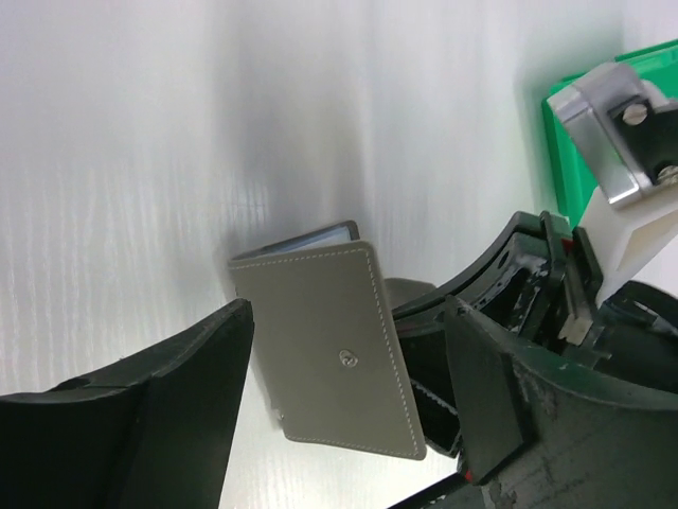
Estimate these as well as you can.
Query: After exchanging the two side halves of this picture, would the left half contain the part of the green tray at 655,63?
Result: yes
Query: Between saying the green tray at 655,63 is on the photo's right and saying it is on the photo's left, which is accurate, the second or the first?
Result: the first
